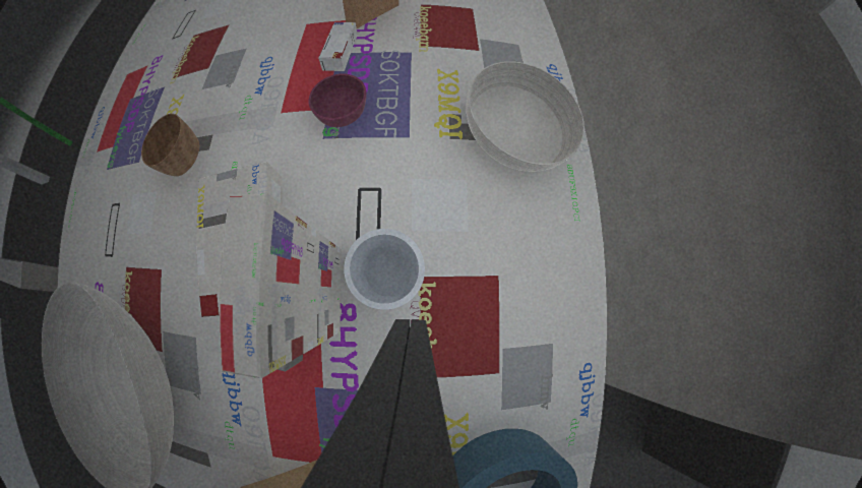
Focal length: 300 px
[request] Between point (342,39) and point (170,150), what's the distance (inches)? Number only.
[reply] 8.3
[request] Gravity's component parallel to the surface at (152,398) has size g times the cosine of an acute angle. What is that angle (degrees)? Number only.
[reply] 13
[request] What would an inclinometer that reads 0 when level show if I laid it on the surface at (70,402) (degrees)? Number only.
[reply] 72
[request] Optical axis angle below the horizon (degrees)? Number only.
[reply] 79
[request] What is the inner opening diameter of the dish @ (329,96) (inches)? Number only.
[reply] 1.9
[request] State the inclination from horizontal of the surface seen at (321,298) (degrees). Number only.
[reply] 90
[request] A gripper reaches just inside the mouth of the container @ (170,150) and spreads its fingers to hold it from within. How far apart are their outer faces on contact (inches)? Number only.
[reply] 2.1
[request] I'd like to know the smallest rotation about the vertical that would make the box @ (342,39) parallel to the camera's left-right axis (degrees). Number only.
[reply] 84
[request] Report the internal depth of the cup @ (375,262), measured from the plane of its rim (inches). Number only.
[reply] 2.0
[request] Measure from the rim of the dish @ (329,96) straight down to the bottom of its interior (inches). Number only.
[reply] 0.6
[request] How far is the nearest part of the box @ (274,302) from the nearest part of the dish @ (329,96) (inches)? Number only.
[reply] 4.2
